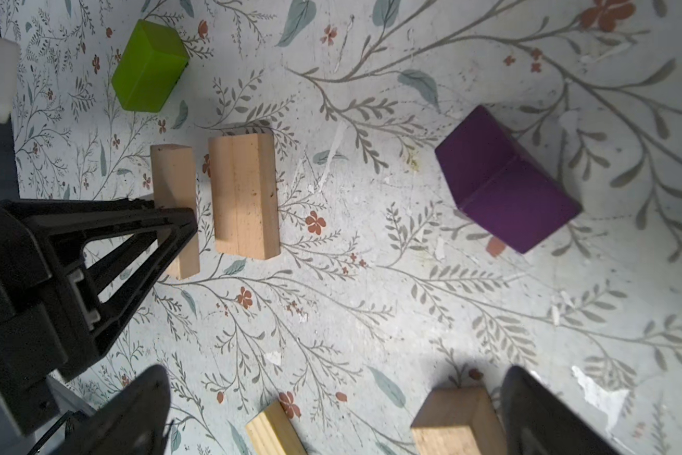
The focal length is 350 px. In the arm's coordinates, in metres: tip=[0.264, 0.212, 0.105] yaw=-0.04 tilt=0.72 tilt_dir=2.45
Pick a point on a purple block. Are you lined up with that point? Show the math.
Purple block: at (505, 193)
Spot straight below the gripper: (444, 283)
Offset right in the image ≈ 0.030 m
Offset up in the image ≈ 0.045 m
Image right, in the arm's axes = (cos(yaw), sin(yaw)) = (cos(-0.04), sin(-0.04)) = (0.999, -0.040)
Image up, in the arm's axes = (-sin(yaw), cos(yaw)) = (0.040, 0.999)
Move = offset right × image right + offset up × image up = 0.030 × (0.999, -0.040) + 0.045 × (0.040, 0.999) = (0.032, 0.044) m
New position = tip + move = (0.264, 0.212) + (0.032, 0.044) = (0.296, 0.256) m
Length of the move = √(0.032² + 0.044²) = 0.054 m
Lined up (within 0.02 m)? 0.054 ≥ 0.02, so no
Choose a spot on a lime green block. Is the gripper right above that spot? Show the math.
Lime green block: at (154, 58)
Spot straight below the gripper: (444, 283)
Offset right in the image ≈ -0.199 m
Offset up in the image ≈ 0.127 m
Image right, in the arm's axes = (cos(yaw), sin(yaw)) = (cos(-0.04), sin(-0.04)) = (0.999, -0.040)
Image up, in the arm's axes = (-sin(yaw), cos(yaw)) = (0.040, 0.999)
Move = offset right × image right + offset up × image up = -0.199 × (0.999, -0.040) + 0.127 × (0.040, 0.999) = (-0.194, 0.135) m
New position = tip + move = (0.264, 0.212) + (-0.194, 0.135) = (0.070, 0.347) m
Length of the move = √((-0.194)² + 0.135²) = 0.236 m
Lined up (within 0.02 m)? 0.236 ≥ 0.02, so no
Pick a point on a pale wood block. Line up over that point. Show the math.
Pale wood block: at (272, 434)
Spot straight below the gripper: (444, 283)
Offset right in the image ≈ -0.108 m
Offset up in the image ≈ -0.110 m
Image right, in the arm's axes = (cos(yaw), sin(yaw)) = (cos(-0.04), sin(-0.04)) = (0.999, -0.040)
Image up, in the arm's axes = (-sin(yaw), cos(yaw)) = (0.040, 0.999)
Move = offset right × image right + offset up × image up = -0.108 × (0.999, -0.040) + (-0.110) × (0.040, 0.999) = (-0.112, -0.106) m
New position = tip + move = (0.264, 0.212) + (-0.112, -0.106) = (0.152, 0.106) m
Length of the move = √((-0.112)² + (-0.106)²) = 0.154 m
Lined up to begin with (within 0.02 m)? 0.154 ≥ 0.02, so no
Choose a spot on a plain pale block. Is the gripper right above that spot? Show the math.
Plain pale block: at (244, 186)
Spot straight below the gripper: (444, 283)
Offset right in the image ≈ -0.123 m
Offset up in the image ≈ 0.042 m
Image right, in the arm's axes = (cos(yaw), sin(yaw)) = (cos(-0.04), sin(-0.04)) = (0.999, -0.040)
Image up, in the arm's axes = (-sin(yaw), cos(yaw)) = (0.040, 0.999)
Move = offset right × image right + offset up × image up = -0.123 × (0.999, -0.040) + 0.042 × (0.040, 0.999) = (-0.121, 0.047) m
New position = tip + move = (0.264, 0.212) + (-0.121, 0.047) = (0.143, 0.259) m
Length of the move = √((-0.121)² + 0.047²) = 0.130 m
Lined up (within 0.02 m)? 0.130 ≥ 0.02, so no
